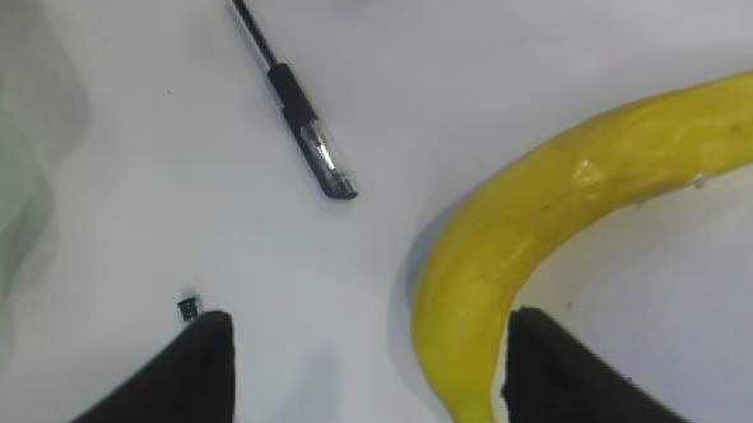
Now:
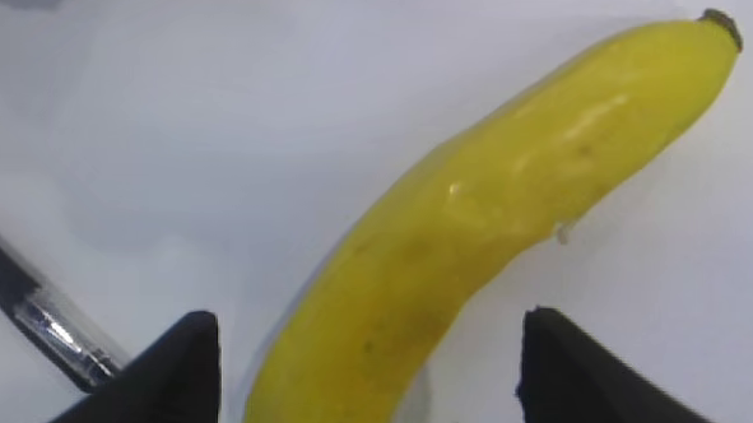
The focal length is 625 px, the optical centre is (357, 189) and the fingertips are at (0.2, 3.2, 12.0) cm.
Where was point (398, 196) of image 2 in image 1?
[594, 125]
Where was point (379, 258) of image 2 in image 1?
[570, 155]
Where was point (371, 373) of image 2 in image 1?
[542, 225]
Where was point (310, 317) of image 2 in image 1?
[512, 178]
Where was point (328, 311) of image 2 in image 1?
[526, 177]
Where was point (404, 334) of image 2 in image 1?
[572, 208]
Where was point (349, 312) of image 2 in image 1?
[541, 182]
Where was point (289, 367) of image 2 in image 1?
[491, 199]
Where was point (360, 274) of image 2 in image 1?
[555, 162]
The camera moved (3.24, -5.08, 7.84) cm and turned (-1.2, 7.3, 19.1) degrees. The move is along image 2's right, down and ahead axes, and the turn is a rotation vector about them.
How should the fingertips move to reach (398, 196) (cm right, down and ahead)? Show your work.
Match in image 1: (594, 125)
Lens distortion: small
Corrected for the turn = (594, 125) rotated by (1.2, -7.3, -19.1) degrees = (474, 56)
Disparity in y = 56 - 196 = -140 px
Pixels from centre = 56 - 189 = -133 px
Depth = (focal length * move down - pixels from centre * move ahead) / disparity = (625 * (-5.08) - (-133) * 7.84) / (-140) = (-3175 - (-1042.72)) / (-140) = -2132.28 / (-140) = 15.2 cm
Right of the camera = (x - centre x) * depth / focal length = (398 - 357) * 15.2 / 625 = 1.0 cm
Down from the camera = (y - centre y) * depth / focal length = (196 - 189) * 15.2 / 625 = 0.2 cm
From the fingertips = (right, down, depth) - fingertips = (1.0, 0.2, 15.2) - (0.2, 3.2, 12.0) = (0.8, -3.0, 3.2) cm
Between the fingers? no
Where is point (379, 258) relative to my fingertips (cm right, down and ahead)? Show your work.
Match in image 1: (570, 155)
Lens distortion: small
Corrected for the turn = (570, 155) rotated by (1.2, -7.3, -19.1) degrees = (462, 90)
Disparity in y = 90 - 258 = -168 px
Pixels from centre = 90 - 189 = -99 px
Depth = (focal length * move down - pixels from centre * move ahead) / disparity = (625 * (-5.08) - (-99) * 7.84) / (-168) = (-3175 - (-776.16)) / (-168) = -2398.84 / (-168) = 14.3 cm
Right of the camera = (x - centre x) * depth / focal length = (379 - 357) * 14.3 / 625 = 0.5 cm
Down from the camera = (y - centre y) * depth / focal length = (258 - 189) * 14.3 / 625 = 1.6 cm
From the fingertips = (right, down, depth) - fingertips = (0.5, 1.6, 14.3) - (0.2, 3.2, 12.0) = (0.3, -1.6, 2.3) cm
Between the fingers? no
